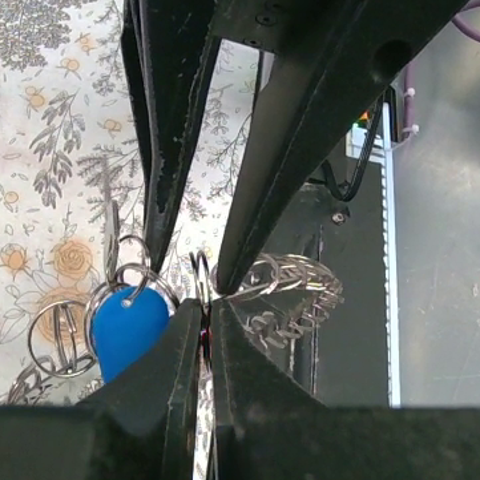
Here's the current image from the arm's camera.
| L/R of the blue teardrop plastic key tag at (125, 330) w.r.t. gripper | Left |
